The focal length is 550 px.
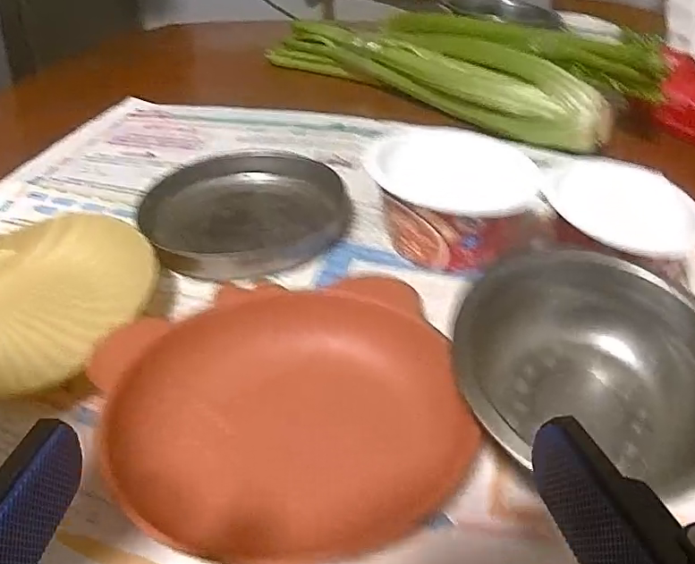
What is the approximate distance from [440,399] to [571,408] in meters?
0.07

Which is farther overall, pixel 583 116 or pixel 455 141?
pixel 583 116

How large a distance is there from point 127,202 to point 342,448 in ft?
0.85

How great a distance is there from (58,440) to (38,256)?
0.878 feet

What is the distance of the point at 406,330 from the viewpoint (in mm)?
252

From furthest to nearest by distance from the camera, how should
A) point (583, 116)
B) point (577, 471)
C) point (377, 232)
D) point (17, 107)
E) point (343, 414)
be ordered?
1. point (17, 107)
2. point (583, 116)
3. point (377, 232)
4. point (343, 414)
5. point (577, 471)

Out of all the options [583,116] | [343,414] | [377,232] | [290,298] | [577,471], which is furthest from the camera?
[583,116]

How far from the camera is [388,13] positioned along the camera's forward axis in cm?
140.0

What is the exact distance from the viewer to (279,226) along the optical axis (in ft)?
1.16

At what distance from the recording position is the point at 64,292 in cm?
29.3

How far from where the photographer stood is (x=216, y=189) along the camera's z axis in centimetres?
39.0

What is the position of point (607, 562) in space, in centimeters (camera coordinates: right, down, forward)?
(4.4, 4.7, 7.6)

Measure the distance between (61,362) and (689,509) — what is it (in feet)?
1.02

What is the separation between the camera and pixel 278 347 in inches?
10.14

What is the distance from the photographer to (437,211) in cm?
28.7

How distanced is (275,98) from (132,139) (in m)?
0.15

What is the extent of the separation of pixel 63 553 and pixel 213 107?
44.6 centimetres

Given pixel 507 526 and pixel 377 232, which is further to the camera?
pixel 377 232

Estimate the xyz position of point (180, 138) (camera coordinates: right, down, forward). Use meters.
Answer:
(-0.149, -0.129, 0.465)

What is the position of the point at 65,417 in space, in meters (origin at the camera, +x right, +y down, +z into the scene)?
(-0.133, 0.066, 0.231)

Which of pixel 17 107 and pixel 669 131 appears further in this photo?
pixel 17 107

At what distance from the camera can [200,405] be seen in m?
0.23

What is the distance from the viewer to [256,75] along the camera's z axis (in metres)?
0.60
